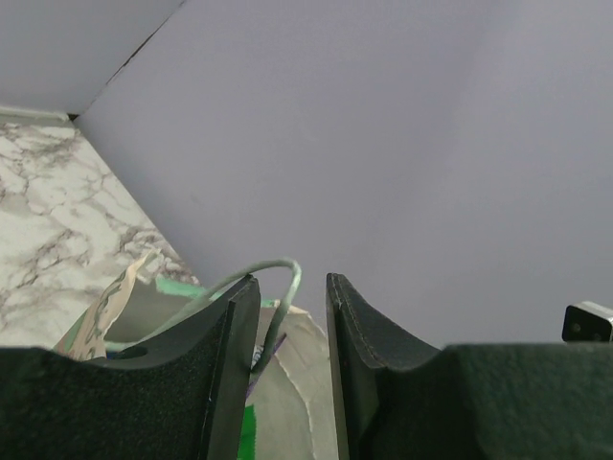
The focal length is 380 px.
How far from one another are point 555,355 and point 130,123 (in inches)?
30.58

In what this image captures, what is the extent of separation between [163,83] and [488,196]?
591mm

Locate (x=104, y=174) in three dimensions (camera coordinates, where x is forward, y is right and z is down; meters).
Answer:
(0.643, -0.354, -0.104)

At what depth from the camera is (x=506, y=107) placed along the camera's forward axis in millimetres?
575

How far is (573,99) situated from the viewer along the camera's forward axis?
0.554m

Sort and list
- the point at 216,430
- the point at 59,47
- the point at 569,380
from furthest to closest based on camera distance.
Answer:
1. the point at 59,47
2. the point at 216,430
3. the point at 569,380

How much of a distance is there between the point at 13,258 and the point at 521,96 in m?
0.712

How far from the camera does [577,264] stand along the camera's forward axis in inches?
23.83

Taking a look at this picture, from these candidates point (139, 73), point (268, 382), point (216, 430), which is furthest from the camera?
point (139, 73)

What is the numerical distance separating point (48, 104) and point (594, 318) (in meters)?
0.802

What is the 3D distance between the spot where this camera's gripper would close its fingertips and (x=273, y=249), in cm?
54.4

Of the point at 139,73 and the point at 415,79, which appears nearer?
the point at 415,79

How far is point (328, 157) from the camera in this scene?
0.640 metres

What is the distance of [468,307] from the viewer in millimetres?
651

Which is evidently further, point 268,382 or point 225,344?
point 268,382

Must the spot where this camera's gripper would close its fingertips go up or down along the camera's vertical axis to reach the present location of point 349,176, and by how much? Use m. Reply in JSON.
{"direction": "up", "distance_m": 0.118}

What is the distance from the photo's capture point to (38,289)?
0.417m

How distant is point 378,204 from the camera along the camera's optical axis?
0.642 meters

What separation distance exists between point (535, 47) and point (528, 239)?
0.291 meters

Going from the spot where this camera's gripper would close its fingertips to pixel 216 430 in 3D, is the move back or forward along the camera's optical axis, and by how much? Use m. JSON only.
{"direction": "back", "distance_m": 0.072}

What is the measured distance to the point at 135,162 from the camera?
70.3 centimetres

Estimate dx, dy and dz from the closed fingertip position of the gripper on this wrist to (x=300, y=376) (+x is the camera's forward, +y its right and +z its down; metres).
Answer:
(0.172, -0.001, 0.102)

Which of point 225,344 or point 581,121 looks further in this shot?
point 581,121

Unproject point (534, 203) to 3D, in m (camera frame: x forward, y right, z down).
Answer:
(0.597, 0.361, -0.051)

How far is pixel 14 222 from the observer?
0.444 meters

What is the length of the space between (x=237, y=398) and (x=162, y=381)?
0.172ft

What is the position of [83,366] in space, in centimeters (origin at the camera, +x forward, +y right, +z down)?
(3.8, -2.3, 1.3)
